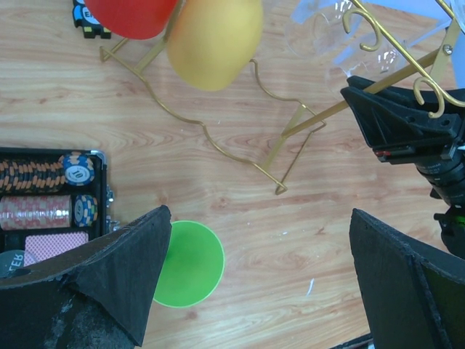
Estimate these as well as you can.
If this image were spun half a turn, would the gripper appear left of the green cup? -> yes
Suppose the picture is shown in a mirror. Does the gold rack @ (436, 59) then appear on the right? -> no
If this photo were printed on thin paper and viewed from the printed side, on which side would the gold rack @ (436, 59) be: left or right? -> right
